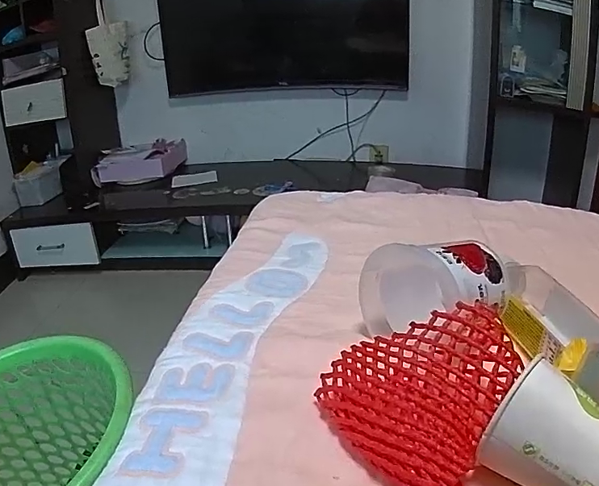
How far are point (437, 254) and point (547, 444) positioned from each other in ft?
0.522

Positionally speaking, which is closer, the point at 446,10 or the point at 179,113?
the point at 446,10

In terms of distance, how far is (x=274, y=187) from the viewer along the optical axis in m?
1.928

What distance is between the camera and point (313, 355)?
1.220 feet

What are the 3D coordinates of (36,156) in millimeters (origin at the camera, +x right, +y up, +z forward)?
(-1274, 488, 2198)

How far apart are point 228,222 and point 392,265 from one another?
1.601 meters

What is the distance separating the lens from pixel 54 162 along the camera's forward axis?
7.022 feet

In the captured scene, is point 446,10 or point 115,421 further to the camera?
point 446,10

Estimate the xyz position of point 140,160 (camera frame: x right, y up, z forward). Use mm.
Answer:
(-682, 381, 2087)

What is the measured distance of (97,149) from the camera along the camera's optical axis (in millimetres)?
2150

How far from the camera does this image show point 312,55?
2035 mm

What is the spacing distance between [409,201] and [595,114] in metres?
1.485

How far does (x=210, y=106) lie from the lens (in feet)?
7.305

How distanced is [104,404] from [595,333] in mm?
443

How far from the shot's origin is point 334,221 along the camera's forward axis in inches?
24.21

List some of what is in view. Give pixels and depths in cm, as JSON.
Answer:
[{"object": "green basket", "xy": [2, 449], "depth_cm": 44.3}]

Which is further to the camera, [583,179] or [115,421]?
[583,179]

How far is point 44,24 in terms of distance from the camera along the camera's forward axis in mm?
1800
